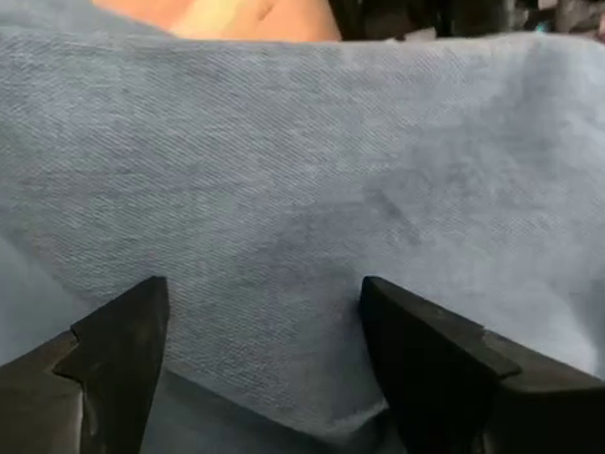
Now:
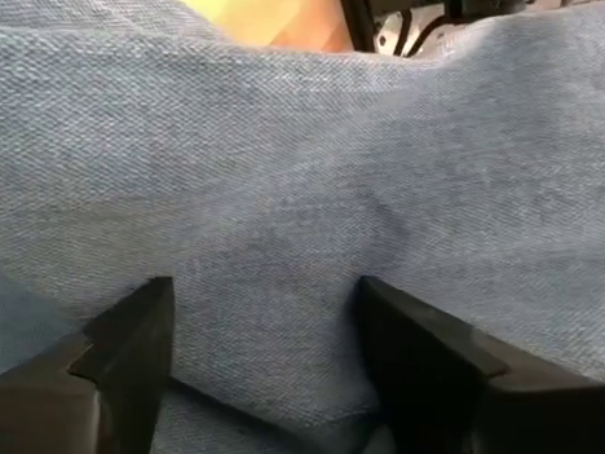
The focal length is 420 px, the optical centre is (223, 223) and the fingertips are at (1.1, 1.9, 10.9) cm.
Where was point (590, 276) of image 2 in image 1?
[550, 293]
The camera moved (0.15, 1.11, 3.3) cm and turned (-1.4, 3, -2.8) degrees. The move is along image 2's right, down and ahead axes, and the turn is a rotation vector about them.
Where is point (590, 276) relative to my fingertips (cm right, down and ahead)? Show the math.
In image 1: (550, 293)
Lens distortion: small
Corrected for the turn = (550, 293) rotated by (1.4, -3, 2.8) degrees = (511, 295)
Disparity in x = 511 - 590 = -79 px
Pixels from centre = 511 - 223 = 288 px
Depth = (focal length * move right - pixels from centre * move ahead) / disparity = (420 * 0.15 - 288 * 3.3) / (-79) = (63 - 950.4) / (-79) = -887.4 / (-79) = 11.2 cm
Right of the camera = (x - centre x) * depth / focal length = (590 - 223) * 11.2 / 420 = 9.8 cm
Down from the camera = (y - centre y) * depth / focal length = (276 - 223) * 11.2 / 420 = 1.4 cm
Offset = (right, down, depth) - fingertips = (9.8, 1.4, 11.2) - (1.1, 1.9, 10.9) = (8.7, -0.5, 0.3) cm
If I closed now, would that point be between the fingertips? no
